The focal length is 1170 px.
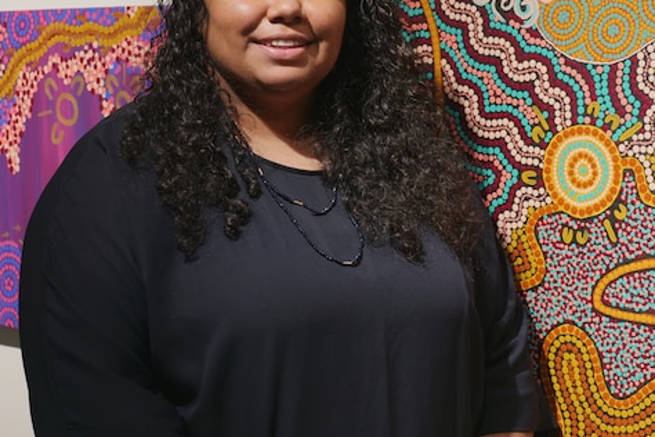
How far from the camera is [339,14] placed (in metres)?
1.53

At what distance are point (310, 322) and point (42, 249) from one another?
0.35 metres

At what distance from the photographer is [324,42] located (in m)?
1.51

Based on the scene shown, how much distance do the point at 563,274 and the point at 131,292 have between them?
23.6 inches

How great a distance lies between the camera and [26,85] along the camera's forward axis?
201 cm

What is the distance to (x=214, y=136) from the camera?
1513mm

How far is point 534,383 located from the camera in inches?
63.8

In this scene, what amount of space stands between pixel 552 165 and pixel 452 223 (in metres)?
0.17

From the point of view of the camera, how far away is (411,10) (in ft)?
5.51

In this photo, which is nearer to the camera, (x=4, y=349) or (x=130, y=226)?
(x=130, y=226)

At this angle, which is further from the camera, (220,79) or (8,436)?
(8,436)

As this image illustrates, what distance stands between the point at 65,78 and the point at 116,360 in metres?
0.71

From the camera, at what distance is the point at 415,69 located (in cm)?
166

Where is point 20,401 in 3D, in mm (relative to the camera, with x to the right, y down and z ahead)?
(-576, 343, 2176)

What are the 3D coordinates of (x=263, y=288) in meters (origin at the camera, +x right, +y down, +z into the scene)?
(-0.08, 0.09, 1.43)

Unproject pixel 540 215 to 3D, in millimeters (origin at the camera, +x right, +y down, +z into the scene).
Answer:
(293, -5, 1631)

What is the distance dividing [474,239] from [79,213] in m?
0.53

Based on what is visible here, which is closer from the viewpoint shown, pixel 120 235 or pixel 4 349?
pixel 120 235

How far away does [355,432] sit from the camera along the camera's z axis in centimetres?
148

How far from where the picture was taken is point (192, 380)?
144 cm

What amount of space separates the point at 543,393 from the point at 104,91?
853mm
